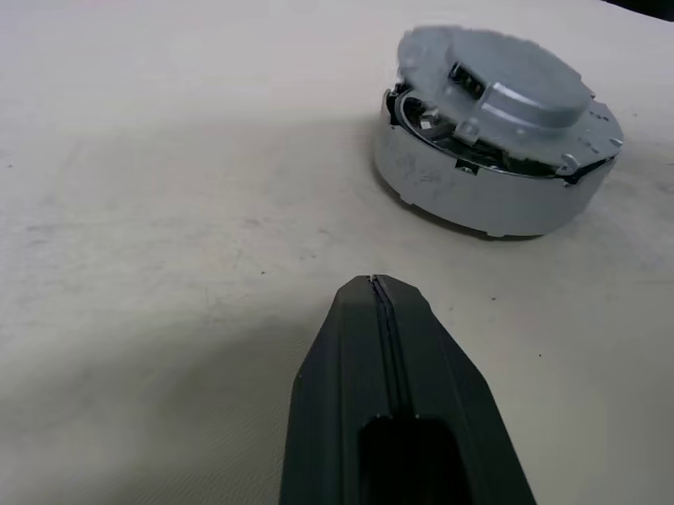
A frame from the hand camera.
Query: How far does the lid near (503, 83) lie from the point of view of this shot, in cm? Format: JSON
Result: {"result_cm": 13.2}
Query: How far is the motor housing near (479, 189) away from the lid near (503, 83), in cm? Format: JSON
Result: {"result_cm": 3.5}
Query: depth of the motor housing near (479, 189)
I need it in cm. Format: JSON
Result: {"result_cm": 13.7}
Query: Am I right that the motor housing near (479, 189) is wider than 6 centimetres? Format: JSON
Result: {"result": true}
